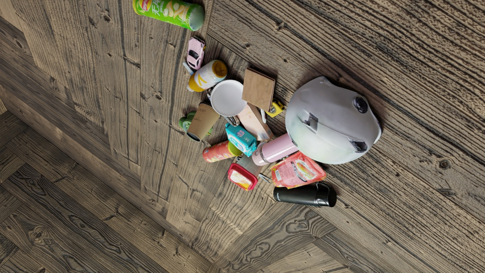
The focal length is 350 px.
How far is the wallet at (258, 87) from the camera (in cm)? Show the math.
Opposite edges: (247, 67), (268, 111)
Physical span parallel to the image plane ≈ 14.3 cm
Span in the image = √((268 − 247)² + (111 − 67)²) = 49 px
Depth = focal length × physical span / span in the image = 350 × 14.3 / 49 = 102.1 cm
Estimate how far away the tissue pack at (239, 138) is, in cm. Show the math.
Opposite edges: (225, 125), (256, 149)
Physical span parallel to the image plane ≈ 14.1 cm
Span in the image = √((256 − 225)² + (149 − 125)²) = 39 px
Depth = focal length × physical span / span in the image = 350 × 14.1 / 39 = 126.5 cm
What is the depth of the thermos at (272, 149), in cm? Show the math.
Opposite edges: (253, 161), (292, 142)
Physical span parallel to the image plane ≈ 14.3 cm
Span in the image = √((292 − 253)² + (161 − 142)²) = 43 px
Depth = focal length × physical span / span in the image = 350 × 14.3 / 43 = 116.4 cm
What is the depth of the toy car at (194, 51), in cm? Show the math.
Opposite edges: (198, 37), (192, 68)
Physical span parallel to the image plane ≈ 9.9 cm
Span in the image = √((198 − 192)² + (68 − 37)²) = 32 px
Depth = focal length × physical span / span in the image = 350 × 9.9 / 32 = 108.3 cm
